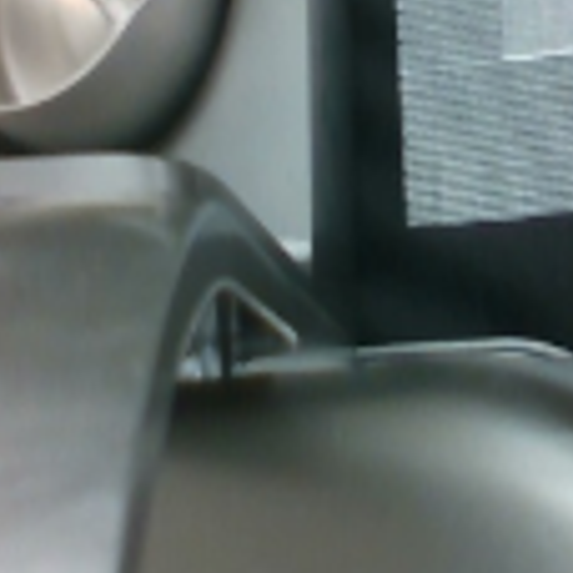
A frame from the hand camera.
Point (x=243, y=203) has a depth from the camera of 352mm.
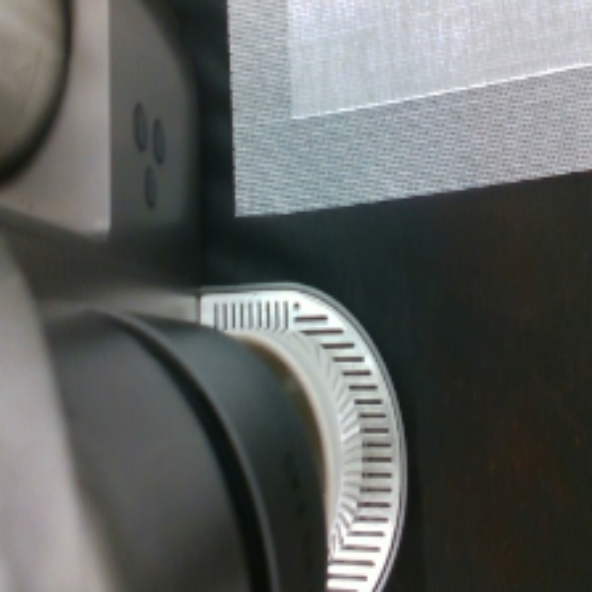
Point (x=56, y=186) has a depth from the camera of 308mm.
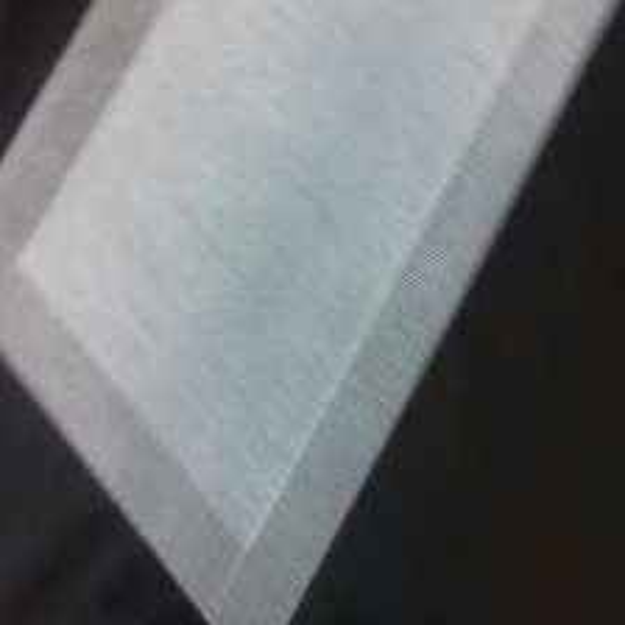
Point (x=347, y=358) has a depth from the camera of 493mm.
